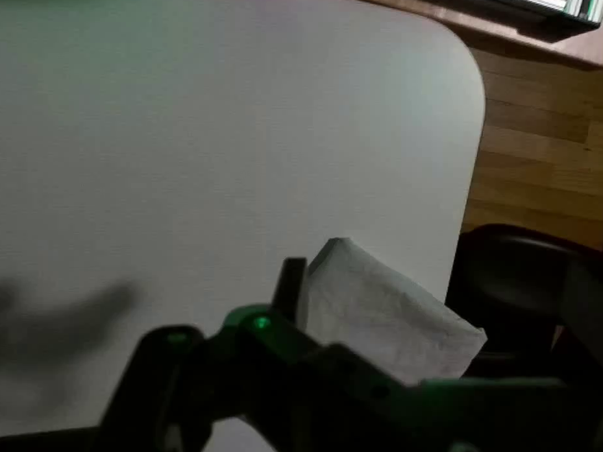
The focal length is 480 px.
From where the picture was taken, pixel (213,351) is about 0.11 m away.
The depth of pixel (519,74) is 1.16 m.
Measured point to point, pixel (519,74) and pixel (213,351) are 1.26 m apart.
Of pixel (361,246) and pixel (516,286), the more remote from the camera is pixel (516,286).
